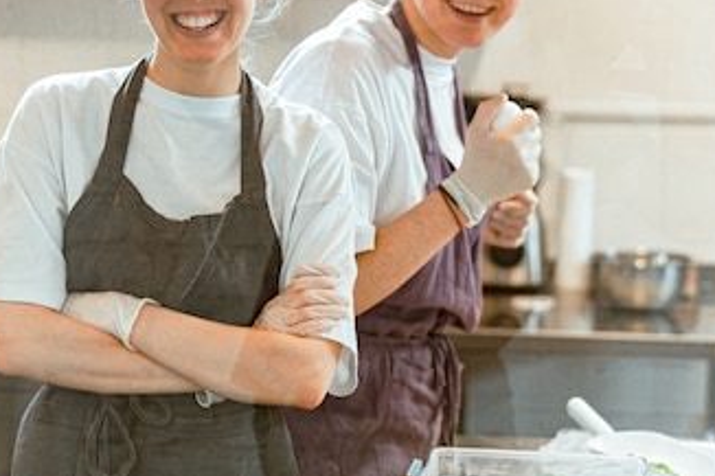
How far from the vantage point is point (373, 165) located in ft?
6.09

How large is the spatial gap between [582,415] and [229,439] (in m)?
0.66

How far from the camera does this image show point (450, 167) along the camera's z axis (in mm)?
1898

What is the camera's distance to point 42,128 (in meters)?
1.82

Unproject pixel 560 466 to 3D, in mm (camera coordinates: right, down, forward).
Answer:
(226, 254, 1847)

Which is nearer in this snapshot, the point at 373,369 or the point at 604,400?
the point at 373,369

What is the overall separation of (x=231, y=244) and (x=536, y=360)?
75 centimetres

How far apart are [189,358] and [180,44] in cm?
33

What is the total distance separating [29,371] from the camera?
1856mm

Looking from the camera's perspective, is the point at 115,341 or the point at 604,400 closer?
the point at 115,341

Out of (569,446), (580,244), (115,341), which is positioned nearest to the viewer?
(115,341)

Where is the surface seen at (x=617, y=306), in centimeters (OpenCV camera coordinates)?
(40, 10, 254)

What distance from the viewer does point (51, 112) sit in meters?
1.83

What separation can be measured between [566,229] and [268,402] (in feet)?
2.70

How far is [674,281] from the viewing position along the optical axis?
8.19 feet

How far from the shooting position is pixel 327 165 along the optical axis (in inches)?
71.3

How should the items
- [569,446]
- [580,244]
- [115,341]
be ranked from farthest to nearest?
[580,244], [569,446], [115,341]

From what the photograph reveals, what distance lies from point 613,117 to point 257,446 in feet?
2.88

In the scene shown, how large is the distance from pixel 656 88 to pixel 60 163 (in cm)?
101

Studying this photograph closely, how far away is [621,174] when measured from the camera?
2504 millimetres

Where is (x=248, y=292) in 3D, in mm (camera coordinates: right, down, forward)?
(-116, 59, 1801)

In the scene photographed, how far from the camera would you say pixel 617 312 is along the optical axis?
2530 millimetres

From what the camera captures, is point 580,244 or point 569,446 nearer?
point 569,446
